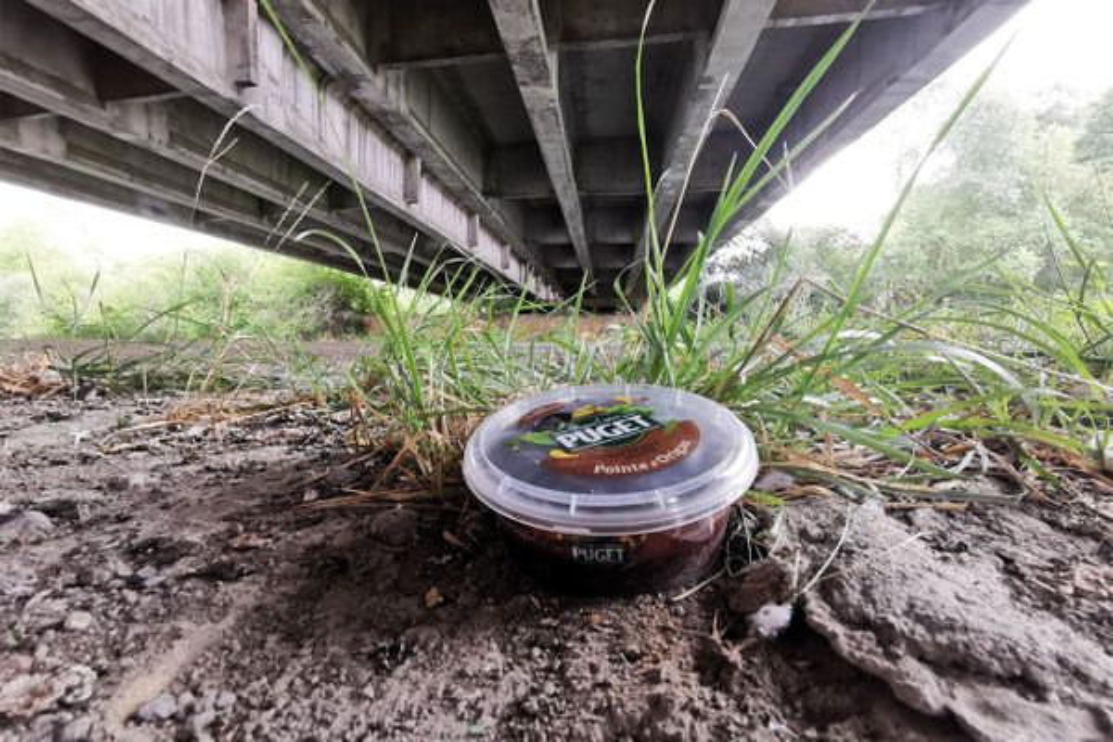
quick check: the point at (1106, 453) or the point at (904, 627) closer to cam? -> The point at (904, 627)
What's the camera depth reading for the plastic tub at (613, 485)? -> 22.9 cm
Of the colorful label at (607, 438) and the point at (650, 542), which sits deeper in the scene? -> The colorful label at (607, 438)
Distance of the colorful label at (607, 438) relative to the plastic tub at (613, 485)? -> 3.2 cm
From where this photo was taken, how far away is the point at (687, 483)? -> 22.7 cm
